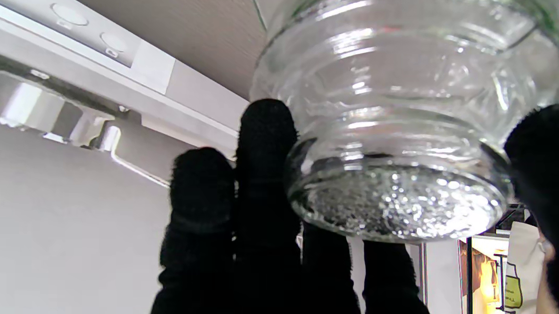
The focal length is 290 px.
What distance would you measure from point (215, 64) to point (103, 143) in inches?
6.16

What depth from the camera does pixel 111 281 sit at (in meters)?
0.29

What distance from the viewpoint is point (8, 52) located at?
0.26m

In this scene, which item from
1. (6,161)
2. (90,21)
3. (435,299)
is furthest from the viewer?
(435,299)

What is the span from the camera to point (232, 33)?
0.31 metres

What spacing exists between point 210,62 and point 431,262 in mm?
869

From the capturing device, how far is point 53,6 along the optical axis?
0.30 metres

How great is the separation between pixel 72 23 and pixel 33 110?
0.11 m

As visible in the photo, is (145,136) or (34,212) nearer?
(34,212)

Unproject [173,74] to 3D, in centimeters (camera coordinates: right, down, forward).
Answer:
(-13.0, -10.3, 37.1)

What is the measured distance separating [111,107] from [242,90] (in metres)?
0.17

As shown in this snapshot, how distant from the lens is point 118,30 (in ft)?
1.11

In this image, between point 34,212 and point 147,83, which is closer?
point 34,212

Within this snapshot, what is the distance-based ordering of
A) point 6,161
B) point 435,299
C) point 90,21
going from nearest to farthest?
point 6,161 → point 90,21 → point 435,299

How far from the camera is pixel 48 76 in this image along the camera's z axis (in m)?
0.27

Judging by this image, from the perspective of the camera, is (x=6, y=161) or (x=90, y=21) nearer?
(x=6, y=161)

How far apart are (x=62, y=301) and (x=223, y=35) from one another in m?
0.29

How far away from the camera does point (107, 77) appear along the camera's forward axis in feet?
1.03

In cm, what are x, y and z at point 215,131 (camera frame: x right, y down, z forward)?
(-8.6, -3.4, 40.0)

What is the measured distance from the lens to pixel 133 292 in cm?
30.0

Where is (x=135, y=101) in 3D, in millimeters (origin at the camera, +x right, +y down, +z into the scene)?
(-157, -61, 331)

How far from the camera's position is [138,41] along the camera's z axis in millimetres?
352

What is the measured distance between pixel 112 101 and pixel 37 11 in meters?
0.10
